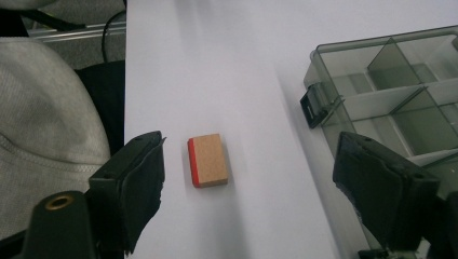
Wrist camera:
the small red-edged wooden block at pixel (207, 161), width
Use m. roughly 0.024 m
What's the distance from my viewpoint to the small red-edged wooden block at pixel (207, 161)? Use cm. roughly 16.5 cm
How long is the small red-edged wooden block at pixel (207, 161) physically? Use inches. roughly 1.4 in
